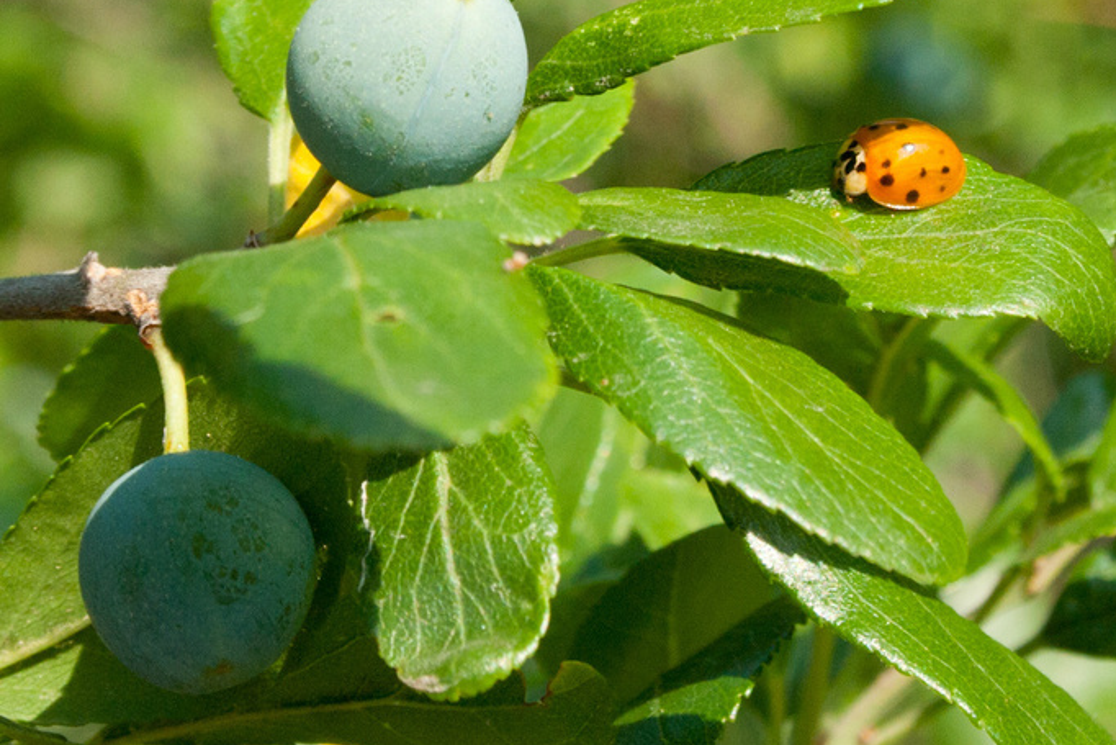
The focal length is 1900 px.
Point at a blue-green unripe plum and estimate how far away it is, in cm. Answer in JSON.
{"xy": [197, 570], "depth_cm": 9.2}
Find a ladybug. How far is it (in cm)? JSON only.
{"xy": [900, 164], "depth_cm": 10.8}
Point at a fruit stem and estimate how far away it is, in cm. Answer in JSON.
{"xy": [172, 395], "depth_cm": 9.5}
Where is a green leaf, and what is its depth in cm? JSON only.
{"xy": [773, 4], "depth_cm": 9.6}
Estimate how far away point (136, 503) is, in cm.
9.2
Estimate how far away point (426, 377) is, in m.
0.08
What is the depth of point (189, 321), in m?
0.08
